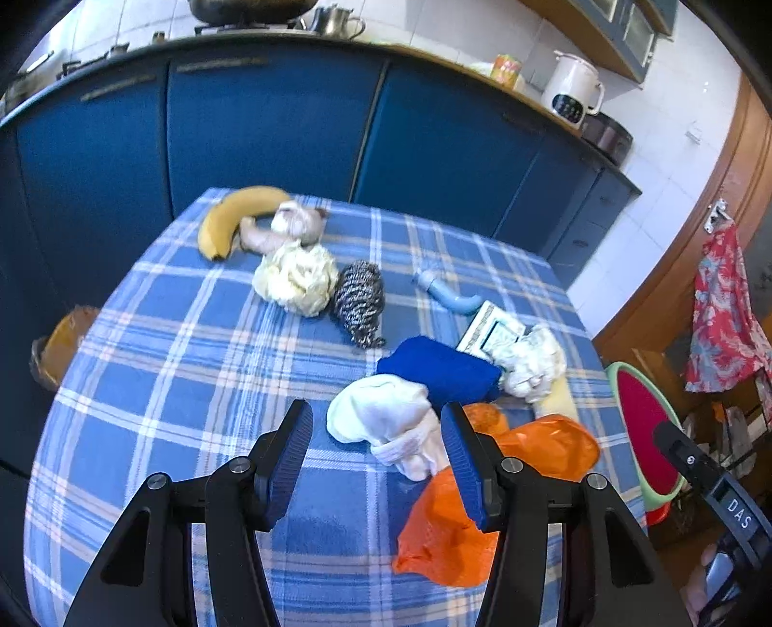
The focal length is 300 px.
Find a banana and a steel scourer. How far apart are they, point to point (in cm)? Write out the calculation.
Banana: at (231, 217), depth ≈ 26.9 cm
Steel scourer: at (359, 301), depth ≈ 22.4 cm
Gap in the image plane ≈ 17.0 cm
Depth gap = 26.9 - 22.4 = 4.5 cm
Distance = √(gap in the image plane² + depth gap²) = √(17.0² + 4.5²) = 17.6 cm
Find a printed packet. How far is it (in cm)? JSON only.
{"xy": [491, 331], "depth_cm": 25.7}
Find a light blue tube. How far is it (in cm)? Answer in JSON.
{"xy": [444, 292], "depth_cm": 28.4}
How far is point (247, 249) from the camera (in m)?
0.274
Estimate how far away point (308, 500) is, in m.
0.150
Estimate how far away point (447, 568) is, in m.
0.113
